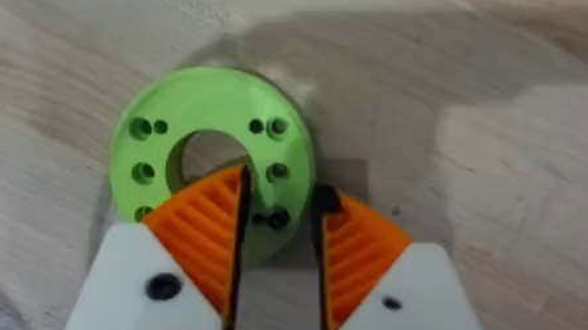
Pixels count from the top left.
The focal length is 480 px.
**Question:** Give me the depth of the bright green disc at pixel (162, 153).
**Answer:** 19 centimeters

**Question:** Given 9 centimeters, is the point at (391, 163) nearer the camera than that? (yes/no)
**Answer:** No

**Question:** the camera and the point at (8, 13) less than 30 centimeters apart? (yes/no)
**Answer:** Yes

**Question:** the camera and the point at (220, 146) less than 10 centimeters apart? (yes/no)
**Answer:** No

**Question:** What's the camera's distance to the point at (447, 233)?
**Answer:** 22 centimeters

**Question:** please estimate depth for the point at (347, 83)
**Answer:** 21 centimeters

